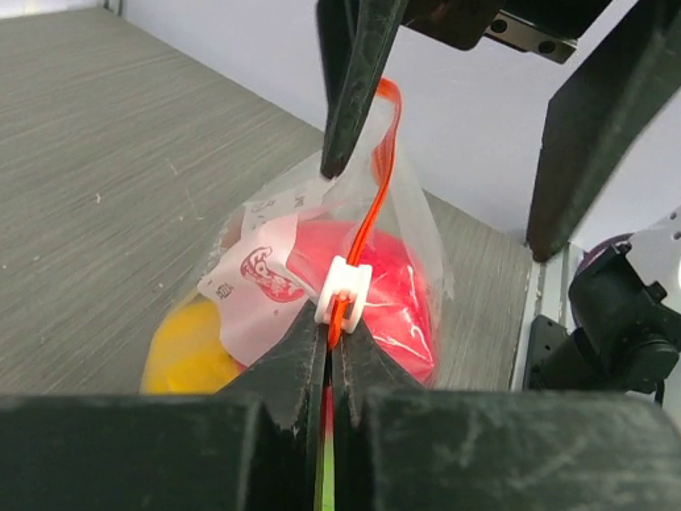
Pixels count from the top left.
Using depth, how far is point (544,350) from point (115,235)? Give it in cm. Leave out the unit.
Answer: 40.9
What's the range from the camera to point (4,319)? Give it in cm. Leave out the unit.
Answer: 33.4
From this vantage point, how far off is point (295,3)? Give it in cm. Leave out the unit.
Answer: 69.7
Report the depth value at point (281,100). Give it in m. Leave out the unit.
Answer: 0.776
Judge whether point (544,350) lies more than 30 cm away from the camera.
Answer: yes
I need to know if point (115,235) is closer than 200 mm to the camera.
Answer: no
